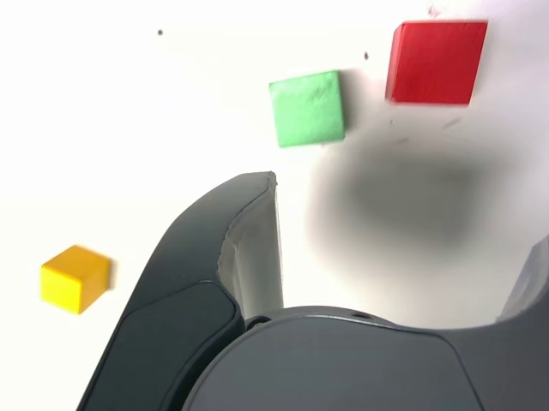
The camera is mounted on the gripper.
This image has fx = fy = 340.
Q: Estimate how far from the lens the spot at pixel (525, 165) is. Give it in inches. Tell me briefly.
A: Depth: 8.4 inches.
Q: camera to the spot at pixel (98, 295) distance pls
Give it in inches. Tell me briefly.
A: Depth: 12.4 inches.
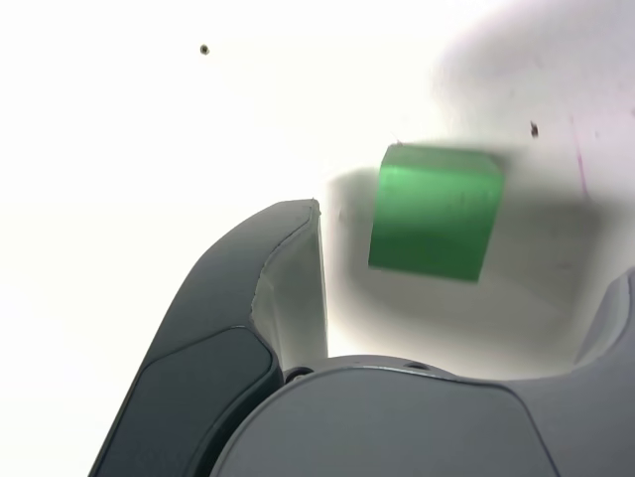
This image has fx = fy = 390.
Q: Estimate how far from the lens the spot at pixel (334, 317) is. Give it in inches. Tell me briefly.
A: Depth: 8.1 inches.
Q: camera to the spot at pixel (620, 116) distance pls
Give it in inches. Tell me briefly.
A: Depth: 5.5 inches.
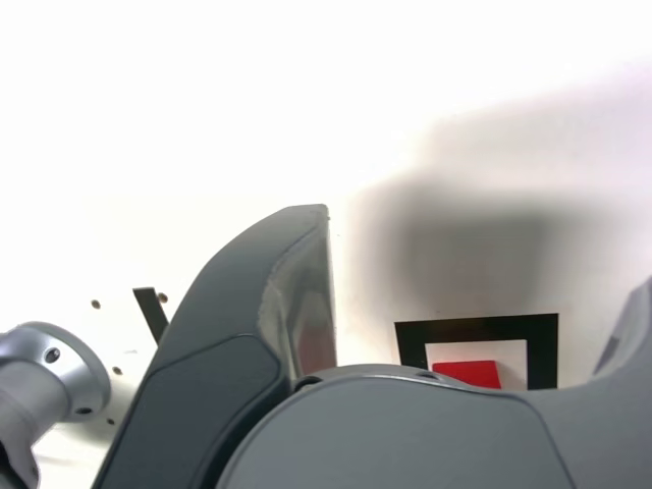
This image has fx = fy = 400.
Q: Estimate how far from the lens the spot at pixel (533, 153) is. Give it in inches. Tell me briefly.
A: Depth: 7.9 inches.
Q: camera to the spot at pixel (363, 197) distance pls
Give it in inches. Tell me briefly.
A: Depth: 9.1 inches.
